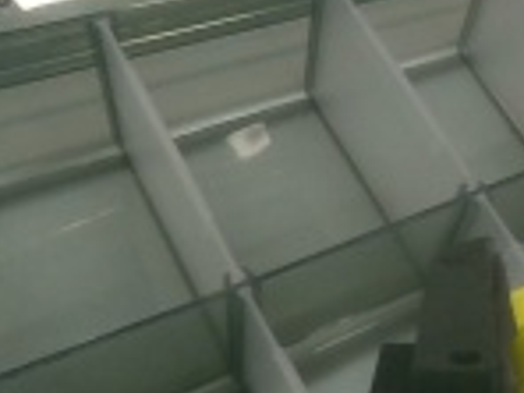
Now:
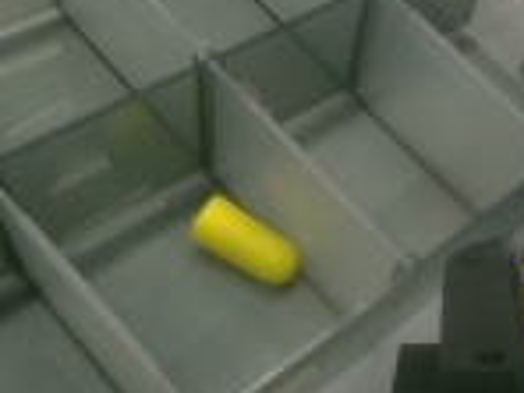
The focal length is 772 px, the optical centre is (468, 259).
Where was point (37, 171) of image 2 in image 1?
[289, 290]
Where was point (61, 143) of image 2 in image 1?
[319, 263]
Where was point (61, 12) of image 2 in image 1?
[310, 95]
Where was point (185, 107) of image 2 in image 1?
[434, 233]
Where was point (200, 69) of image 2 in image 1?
[465, 199]
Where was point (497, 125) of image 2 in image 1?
out of view
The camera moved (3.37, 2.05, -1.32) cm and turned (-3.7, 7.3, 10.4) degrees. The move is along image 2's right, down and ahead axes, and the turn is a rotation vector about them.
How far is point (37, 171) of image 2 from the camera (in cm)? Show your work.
Match in image 1: (289, 290)
Lens distortion: small
With the camera's turn undone = (289, 290) rotated by (3.7, -7.3, -10.4) degrees = (187, 283)
Parallax in x = 187 − 37 = 150 px
Pixels from centre = 187 − 468 = -281 px
Depth = (focal length × move right − pixels from centre × move ahead) / parallax = (772 × 3.37 − (-281) × (-1.32)) / 150 = (2601.64 − 370.92) / 150 = 2230.72 / 150 = 14.9 cm
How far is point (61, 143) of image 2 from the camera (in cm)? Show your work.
Match in image 1: (319, 263)
Lens distortion: small
With the camera's turn undone = (319, 263) rotated by (3.7, -7.3, -10.4) degrees = (213, 250)
Parallax in x = 213 − 61 = 152 px
Pixels from centre = 213 − 468 = -255 px
Depth = (focal length × move right − pixels from centre × move ahead) / parallax = (772 × 3.37 − (-255) × (-1.32)) / 152 = (2601.64 − 336.6) / 152 = 2265.04 / 152 = 14.9 cm
